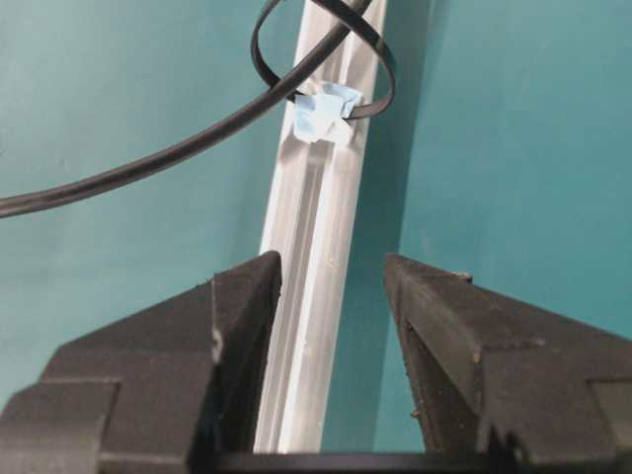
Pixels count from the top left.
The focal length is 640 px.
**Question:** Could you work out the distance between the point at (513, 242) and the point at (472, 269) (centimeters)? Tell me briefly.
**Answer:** Roughly 2 cm.

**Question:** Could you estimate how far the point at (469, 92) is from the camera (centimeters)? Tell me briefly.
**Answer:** Maybe 26 cm.

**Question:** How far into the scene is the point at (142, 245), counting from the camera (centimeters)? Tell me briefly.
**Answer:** Somewhere near 23 cm.

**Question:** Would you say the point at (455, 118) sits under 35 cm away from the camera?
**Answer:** Yep.

